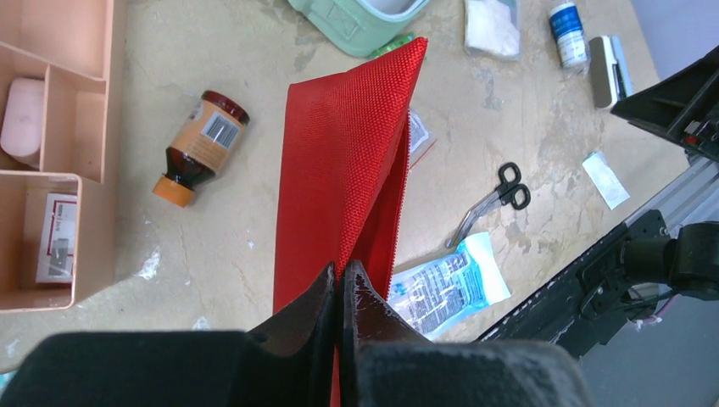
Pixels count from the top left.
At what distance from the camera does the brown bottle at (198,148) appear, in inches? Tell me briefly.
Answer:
The depth of the brown bottle at (198,148) is 11.6 in.
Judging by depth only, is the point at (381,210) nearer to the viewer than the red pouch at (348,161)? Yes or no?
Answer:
No.
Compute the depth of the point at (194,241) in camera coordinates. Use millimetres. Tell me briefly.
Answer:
The depth of the point at (194,241) is 329 mm.
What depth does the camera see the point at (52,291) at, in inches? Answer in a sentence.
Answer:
The camera sees the point at (52,291) at a depth of 10.6 in.
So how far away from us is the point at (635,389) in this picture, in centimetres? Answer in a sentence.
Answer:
From where the picture was taken, the point at (635,389) is about 52.2 cm away.
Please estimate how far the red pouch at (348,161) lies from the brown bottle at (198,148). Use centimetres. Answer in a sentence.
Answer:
The segment joining the red pouch at (348,161) and the brown bottle at (198,148) has a length of 20.4 cm.
